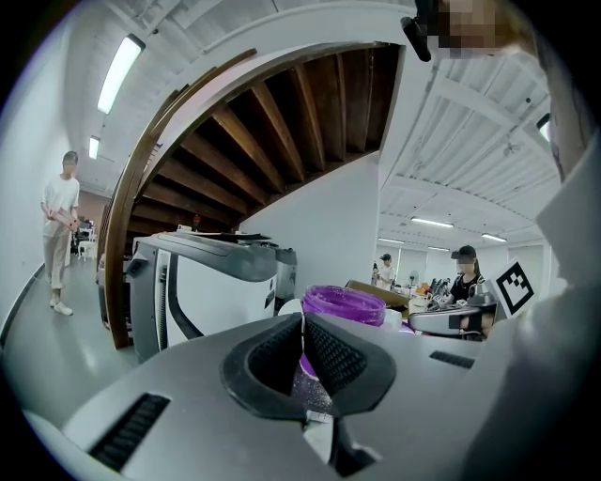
Input: Which lies at the greater depth: the point at (369, 155) or the point at (403, 194)? Format: JSON
Output: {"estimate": "point at (403, 194)"}
Input: Does the point at (386, 204) sit beyond the 100 cm mark from the camera? Format: JSON
Output: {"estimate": true}
Input: Is the point at (178, 239) nearer the camera than the point at (309, 240), or is it the reverse? Format: JSON
Output: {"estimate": "point at (178, 239)"}
Input: Is the point at (355, 130) further away from the camera than the point at (308, 128)? Format: JSON
Output: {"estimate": true}
Input: Q: distance between the point at (309, 240) and the point at (386, 204)? Give it in centimeters. Format: JSON
Output: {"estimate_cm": 243}
Input: Taking depth into account, what's the distance between the point at (403, 194) and the point at (178, 239)? Give it in centimeters. Format: JSON
Output: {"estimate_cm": 325}
Input: The point at (355, 130) and the point at (308, 128): distance? Give it in centimeters. Format: JSON
Output: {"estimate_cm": 58}
